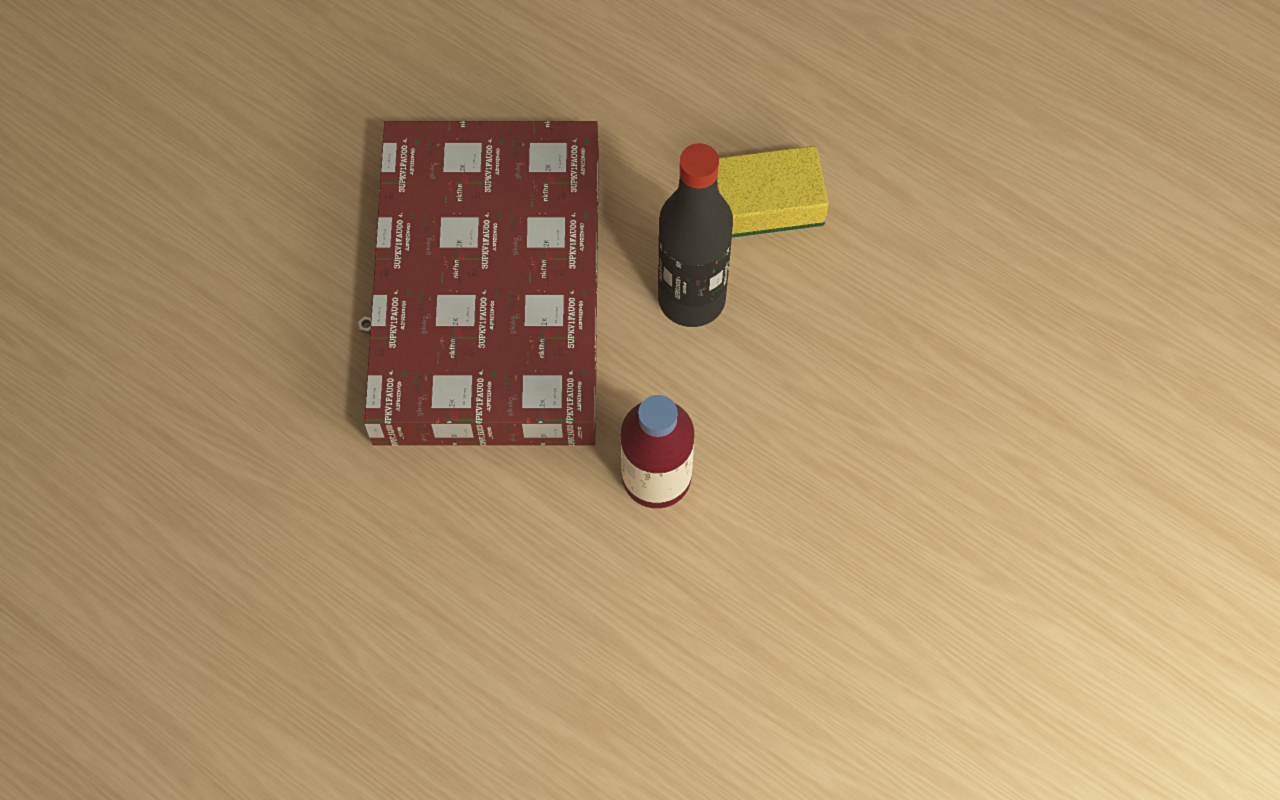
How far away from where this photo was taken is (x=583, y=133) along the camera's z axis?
5.292 feet

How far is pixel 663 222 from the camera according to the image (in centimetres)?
147.0

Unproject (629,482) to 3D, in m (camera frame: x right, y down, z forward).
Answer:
(-0.009, 0.068, 1.500)

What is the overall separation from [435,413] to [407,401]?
2.6 centimetres

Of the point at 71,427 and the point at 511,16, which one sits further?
the point at 511,16

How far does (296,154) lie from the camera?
5.458ft

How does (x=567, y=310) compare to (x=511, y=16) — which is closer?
(x=567, y=310)

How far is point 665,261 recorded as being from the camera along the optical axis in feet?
4.947

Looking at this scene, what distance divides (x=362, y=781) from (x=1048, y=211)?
0.776m

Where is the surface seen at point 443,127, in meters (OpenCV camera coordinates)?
(-0.174, -0.241, 1.616)

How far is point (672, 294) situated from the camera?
154.9 centimetres

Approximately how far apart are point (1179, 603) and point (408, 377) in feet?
2.165

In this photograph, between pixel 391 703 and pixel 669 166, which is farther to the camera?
pixel 669 166

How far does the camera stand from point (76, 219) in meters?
1.637

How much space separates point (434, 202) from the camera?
158.6cm

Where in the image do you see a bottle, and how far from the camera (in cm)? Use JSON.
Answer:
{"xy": [657, 452], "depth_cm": 143.1}

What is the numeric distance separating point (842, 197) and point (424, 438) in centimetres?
43.6

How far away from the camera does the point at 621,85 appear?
66.64 inches
